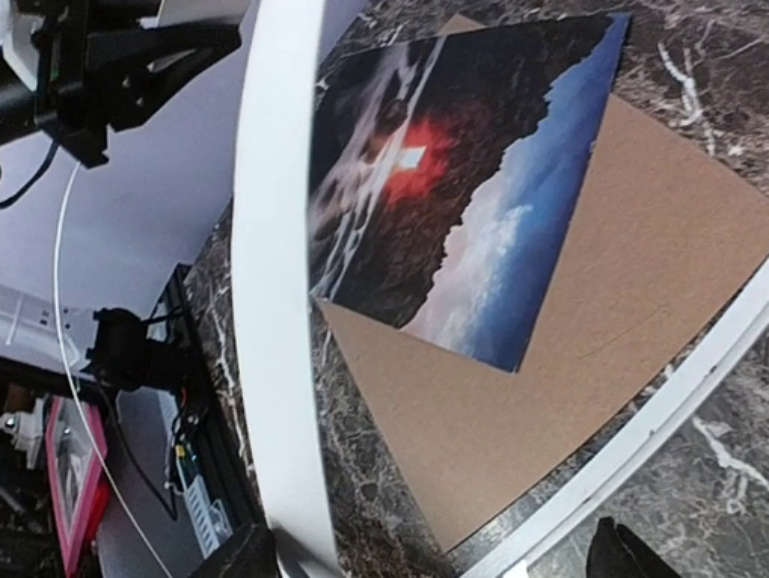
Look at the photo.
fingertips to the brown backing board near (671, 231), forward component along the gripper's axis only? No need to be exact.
About 21 centimeters.

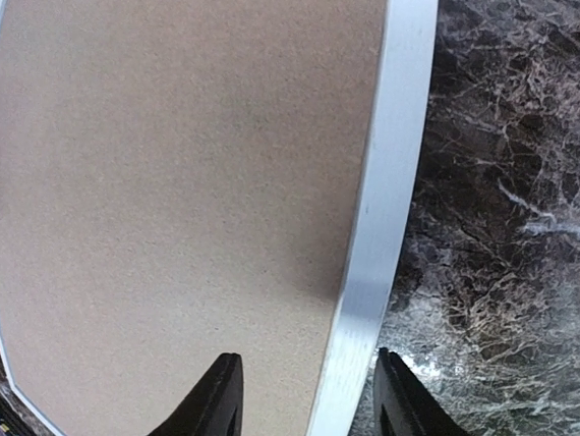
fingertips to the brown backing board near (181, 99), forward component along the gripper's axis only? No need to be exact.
About 7 centimeters.

